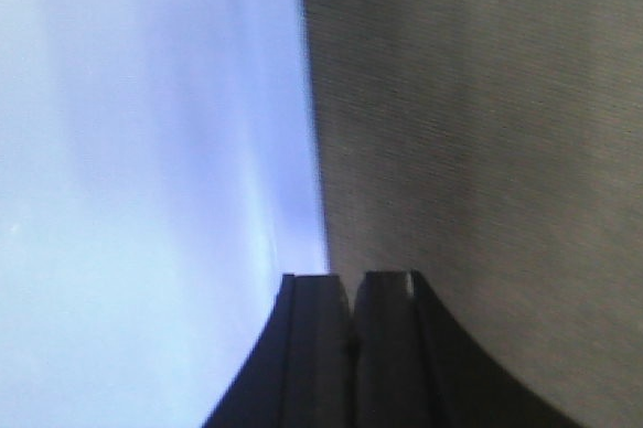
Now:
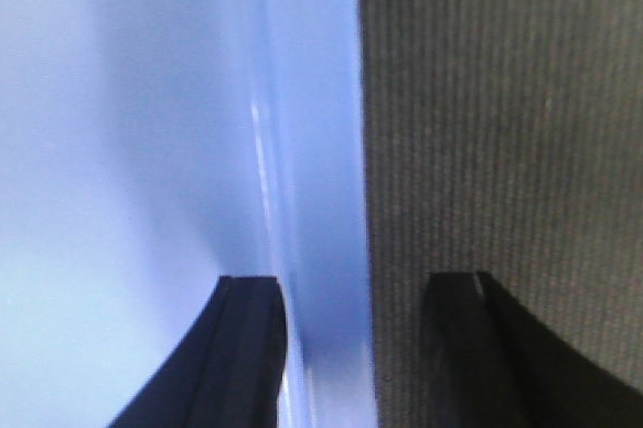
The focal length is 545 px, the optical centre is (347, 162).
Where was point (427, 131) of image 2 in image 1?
[368, 92]
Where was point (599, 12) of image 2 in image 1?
[475, 7]
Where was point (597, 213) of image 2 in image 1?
[490, 149]
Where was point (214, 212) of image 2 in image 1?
[222, 148]
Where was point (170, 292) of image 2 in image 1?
[190, 210]
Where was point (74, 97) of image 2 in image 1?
[131, 68]
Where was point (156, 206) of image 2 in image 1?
[182, 145]
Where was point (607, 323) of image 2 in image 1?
[507, 235]
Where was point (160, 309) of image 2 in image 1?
[183, 223]
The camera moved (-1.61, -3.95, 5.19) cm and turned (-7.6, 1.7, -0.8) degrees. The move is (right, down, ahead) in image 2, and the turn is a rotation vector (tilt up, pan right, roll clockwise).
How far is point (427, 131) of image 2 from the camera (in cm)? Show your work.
Same point in image 1: (368, 92)
Lens distortion: small
Without the rotation = (368, 92) rotated by (7.6, -1.7, 0.8) degrees = (354, 17)
Parallax in y = 17 - 131 = -114 px
Pixels from centre = 17 - 162 = -145 px
Depth = (focal length * move down - pixels from centre * move ahead) / parallax = (545 * (-3.95) - (-145) * 5.19) / (-114) = (-2152.75 - (-752.55)) / (-114) = -1400.2 / (-114) = 12.3 cm
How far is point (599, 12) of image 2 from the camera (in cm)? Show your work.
Same point in image 1: (475, 7)
Lens distortion: small
Without the rotation = (475, 7) rotated by (7.6, -1.7, 0.8) degrees = (467, -72)
Parallax in x = 467 - 599 = -132 px
Pixels from centre = 467 - 347 = 120 px
Depth = (focal length * move right - pixels from centre * move ahead) / parallax = (545 * (-1.61) - 120 * 5.19) / (-132) = (-877.45 - 622.8) / (-132) = -1500.25 / (-132) = 11.4 cm
